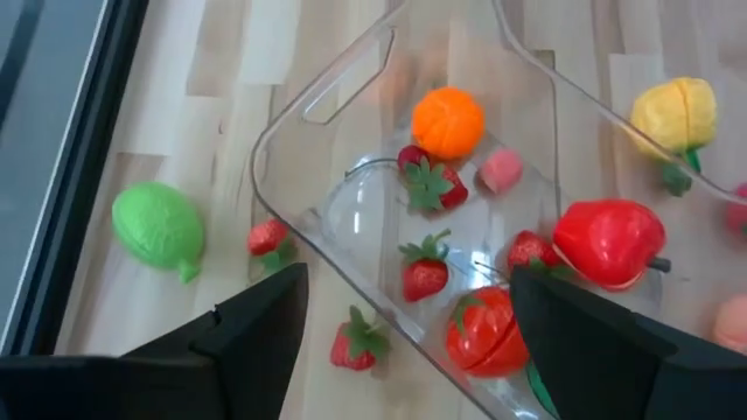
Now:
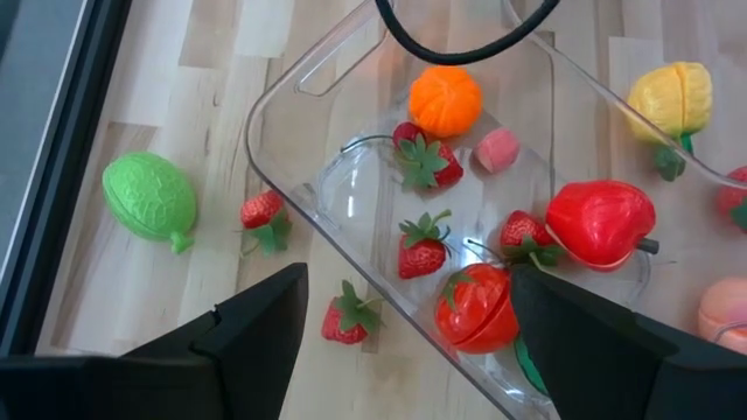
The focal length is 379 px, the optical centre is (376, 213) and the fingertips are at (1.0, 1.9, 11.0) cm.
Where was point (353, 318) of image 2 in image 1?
[361, 344]
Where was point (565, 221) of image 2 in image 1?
[573, 240]
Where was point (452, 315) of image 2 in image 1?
[461, 339]
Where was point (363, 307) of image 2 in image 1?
[372, 333]
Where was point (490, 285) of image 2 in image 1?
[500, 308]
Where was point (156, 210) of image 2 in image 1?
[165, 239]
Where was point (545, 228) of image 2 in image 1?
[553, 248]
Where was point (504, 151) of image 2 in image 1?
[509, 171]
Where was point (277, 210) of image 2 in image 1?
[283, 237]
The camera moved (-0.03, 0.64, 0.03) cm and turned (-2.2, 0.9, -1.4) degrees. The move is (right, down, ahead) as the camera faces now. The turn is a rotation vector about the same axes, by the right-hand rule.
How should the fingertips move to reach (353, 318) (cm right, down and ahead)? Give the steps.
Same point in image 1: (361, 344)
Lens distortion: small
With the camera's turn undone = (361, 344) rotated by (2.2, -0.9, 1.4) degrees = (352, 328)
Shift in y = 328 - 318 = 10 px
Pixels from centre = 328 - 213 = 115 px
Depth = (focal length * move down - pixels from centre * move ahead) / shift = (379 * 0.64 - 115 * 0.03) / 10 = (242.56 - 3.45) / 10 = 239.11 / 10 = 23.9 cm
Right of the camera = (x - centre x) * depth / focal length = (353 - 376) * 23.9 / 379 = -1.5 cm
Down from the camera = (y - centre y) * depth / focal length = (318 - 213) * 23.9 / 379 = 6.6 cm
From the fingertips = (right, down, depth) - fingertips = (-1.5, 6.6, 23.9) - (1.0, 1.9, 11.0) = (-2.5, 4.7, 12.9) cm
Between the fingers? no
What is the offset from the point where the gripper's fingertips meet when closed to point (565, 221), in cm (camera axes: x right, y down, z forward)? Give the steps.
Same point in image 1: (573, 240)
Lens distortion: small
With the camera's turn undone = (573, 240) rotated by (2.2, -0.9, 1.4) degrees = (565, 230)
Shift in y = 230 - 221 = 9 px, too small to triangulate
Estimated depth: about 24.1 cm
Right of the camera = (x - centre x) * depth / focal length = (565 - 376) * 24.1 / 379 = 12.0 cm
Down from the camera = (y - centre y) * depth / focal length = (221 - 213) * 24.1 / 379 = 0.5 cm
From the fingertips = (right, down, depth) - fingertips = (12.0, 0.5, 24.1) - (1.0, 1.9, 11.0) = (11.0, -1.4, 13.1) cm
Between the fingers? no
